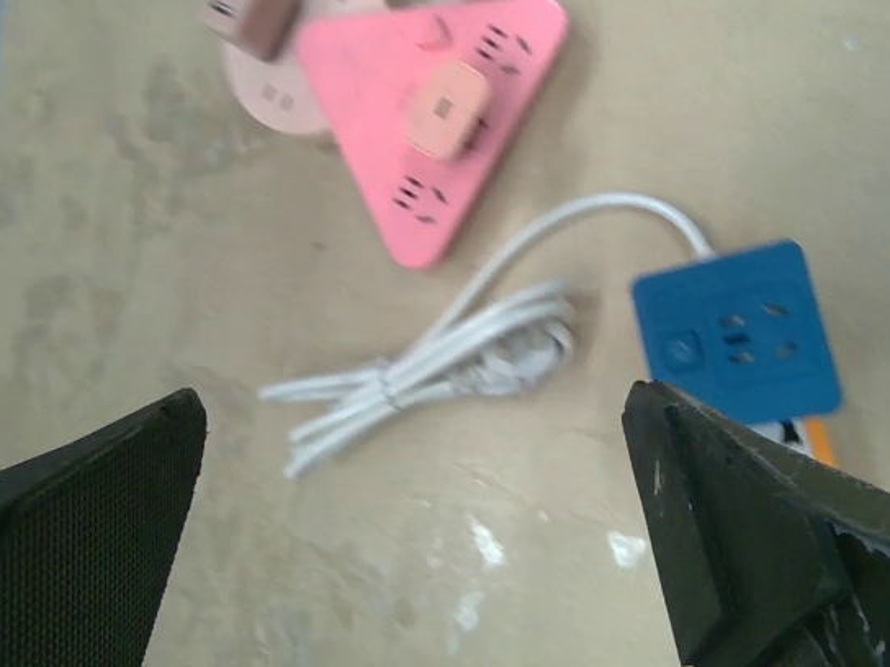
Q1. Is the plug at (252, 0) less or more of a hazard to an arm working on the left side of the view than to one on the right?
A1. More

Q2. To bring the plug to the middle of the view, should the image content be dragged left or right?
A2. Right

